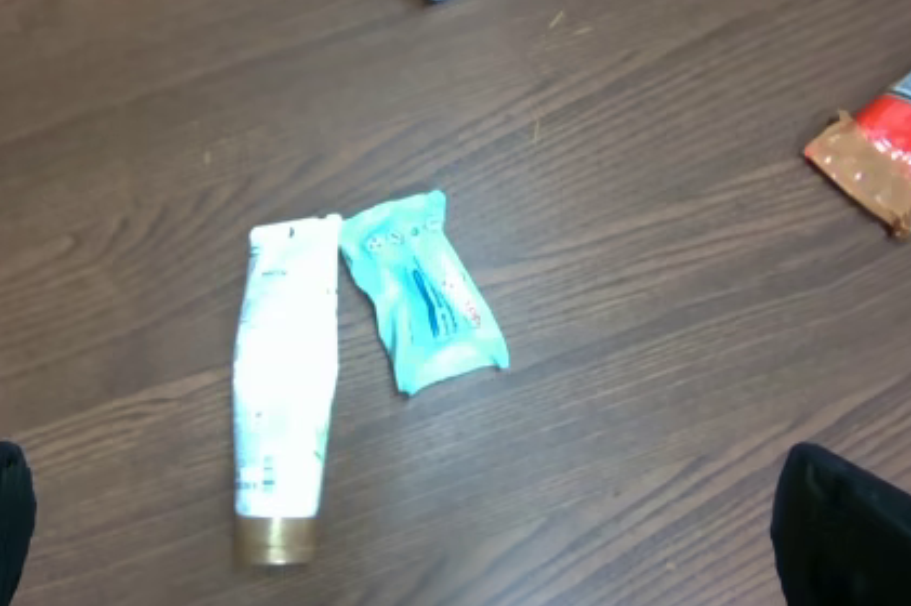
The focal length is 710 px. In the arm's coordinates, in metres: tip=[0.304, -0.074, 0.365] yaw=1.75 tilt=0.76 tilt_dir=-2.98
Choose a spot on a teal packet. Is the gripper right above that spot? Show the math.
Teal packet: pixel (440, 332)
Where the gripper would land: (380, 463)
Error right in the image: about 0.037 m
Error up in the image: about 0.082 m
Image right, in the arm's axes = (cos(yaw), sin(yaw)) = (cos(1.75), sin(1.75)) = (-0.178, 0.984)
Image up, in the arm's axes = (-sin(yaw), cos(yaw)) = (-0.984, -0.178)
Move = error right * image right + error up * image up = 0.037 * (-0.178, 0.984) + 0.082 * (-0.984, -0.178) = (-0.087, 0.022) m
Target = tip + move = (0.304, -0.074) + (-0.087, 0.022) = (0.217, -0.052) m
Distance to move = sqrt((-0.087)^2 + 0.022^2) = 0.090 m
Lined up (within 0.02 m)? 0.090 >= 0.02, so no
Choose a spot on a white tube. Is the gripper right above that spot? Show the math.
White tube: pixel (286, 338)
Where the gripper would land: (380, 463)
Error right in the image: about -0.060 m
Error up in the image: about 0.076 m
Image right, in the arm's axes = (cos(yaw), sin(yaw)) = (cos(1.75), sin(1.75)) = (-0.178, 0.984)
Image up, in the arm's axes = (-sin(yaw), cos(yaw)) = (-0.984, -0.178)
Move = error right * image right + error up * image up = -0.060 * (-0.178, 0.984) + 0.076 * (-0.984, -0.178) = (-0.064, -0.073) m
Target = tip + move = (0.304, -0.074) + (-0.064, -0.073) = (0.240, -0.147) m
Distance to move = sqrt((-0.064)^2 + (-0.073)^2) = 0.097 m
Lined up (within 0.02 m)? 0.097 >= 0.02, so no
